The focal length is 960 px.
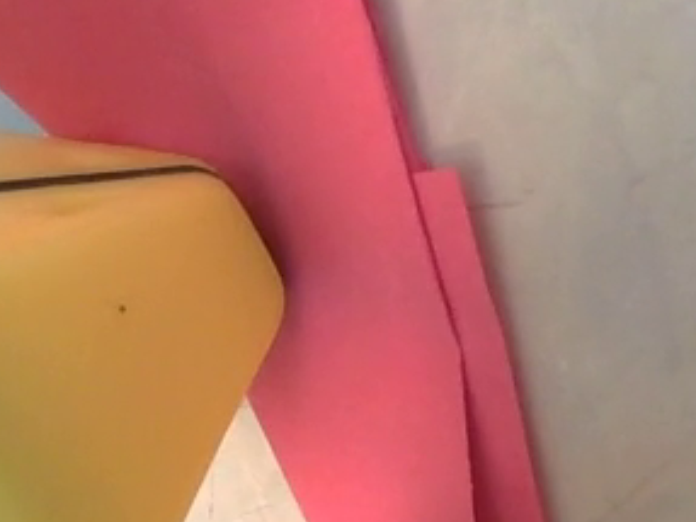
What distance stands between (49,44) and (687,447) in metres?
0.068

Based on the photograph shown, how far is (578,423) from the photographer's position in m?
0.073

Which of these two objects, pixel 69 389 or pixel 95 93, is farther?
pixel 95 93

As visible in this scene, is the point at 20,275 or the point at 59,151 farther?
the point at 59,151

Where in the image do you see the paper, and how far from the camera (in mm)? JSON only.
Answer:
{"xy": [195, 76], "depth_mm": 87}

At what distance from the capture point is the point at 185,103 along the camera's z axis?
89mm

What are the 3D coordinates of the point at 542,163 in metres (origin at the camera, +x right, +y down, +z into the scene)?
(0.014, -0.007, 0.069)

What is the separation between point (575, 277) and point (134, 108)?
1.82 inches

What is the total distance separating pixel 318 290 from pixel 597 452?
0.029 m

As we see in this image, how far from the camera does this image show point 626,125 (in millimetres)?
63

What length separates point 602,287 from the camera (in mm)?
68

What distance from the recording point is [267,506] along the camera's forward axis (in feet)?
0.359

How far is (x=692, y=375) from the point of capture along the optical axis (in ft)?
0.212

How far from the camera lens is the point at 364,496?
0.304ft

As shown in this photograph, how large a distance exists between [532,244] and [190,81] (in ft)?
0.115

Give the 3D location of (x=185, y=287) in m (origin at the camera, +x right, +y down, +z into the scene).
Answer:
(-0.013, 0.002, 0.079)

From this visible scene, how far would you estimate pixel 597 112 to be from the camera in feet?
0.211

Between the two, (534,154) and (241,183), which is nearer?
(534,154)
